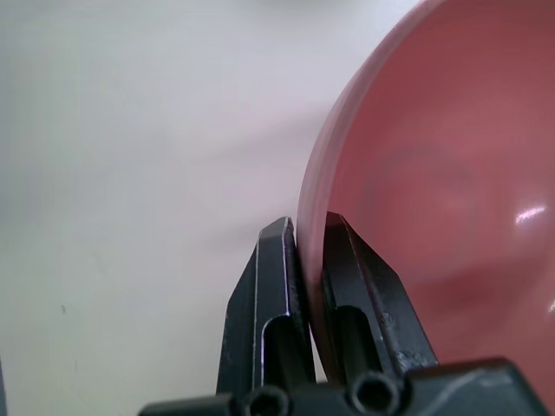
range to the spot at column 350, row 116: 6.7 centimeters
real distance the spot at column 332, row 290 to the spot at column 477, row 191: 9.8 centimeters
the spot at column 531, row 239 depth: 13.9 centimeters
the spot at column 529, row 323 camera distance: 13.8 centimeters
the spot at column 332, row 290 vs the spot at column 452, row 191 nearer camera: the spot at column 332, row 290
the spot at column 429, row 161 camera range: 12.2 centimeters
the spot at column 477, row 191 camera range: 13.2 centimeters
